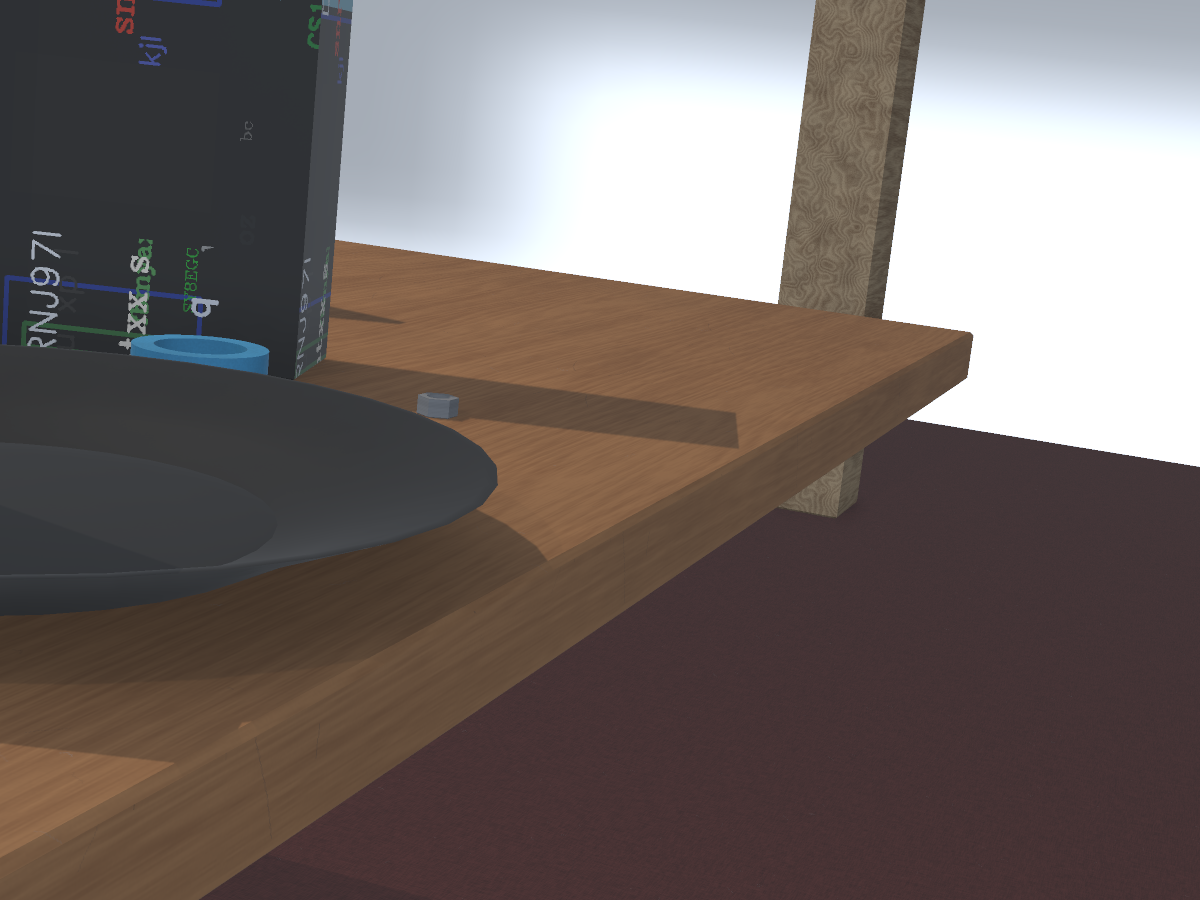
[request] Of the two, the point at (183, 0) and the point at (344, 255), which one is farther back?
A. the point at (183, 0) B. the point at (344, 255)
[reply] B
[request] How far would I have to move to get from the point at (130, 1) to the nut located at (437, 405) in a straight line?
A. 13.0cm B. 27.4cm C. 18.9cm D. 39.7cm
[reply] C
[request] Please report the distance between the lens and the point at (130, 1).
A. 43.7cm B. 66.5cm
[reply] B
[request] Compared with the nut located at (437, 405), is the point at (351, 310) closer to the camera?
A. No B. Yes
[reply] A
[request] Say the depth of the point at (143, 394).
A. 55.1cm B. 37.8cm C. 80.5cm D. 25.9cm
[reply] A
